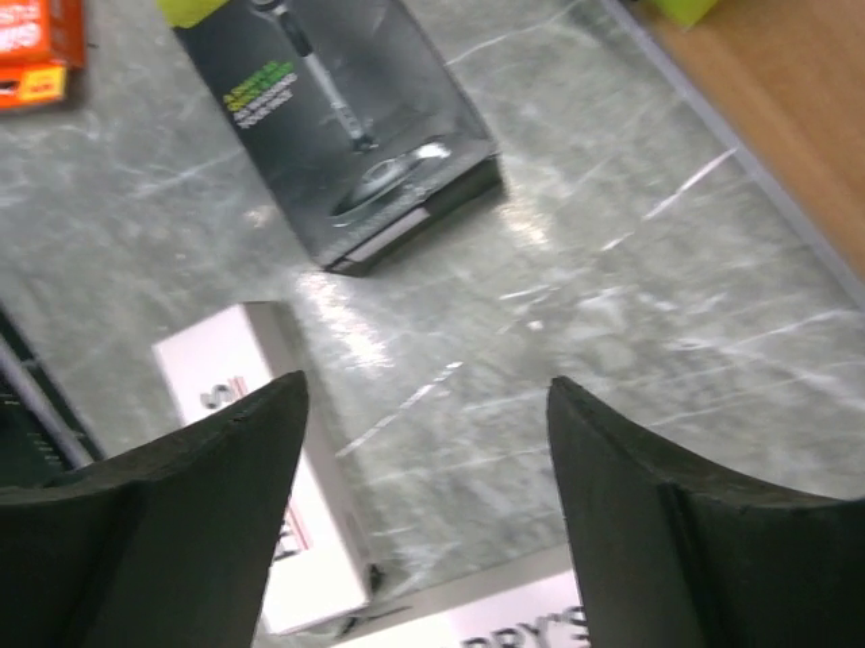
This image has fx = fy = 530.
> From the spot where the gripper fingertips meet, where is the orange pack? I want three numbers in m, along the camera axes x right, y down, z forward.
(-0.219, -0.174, 0.146)
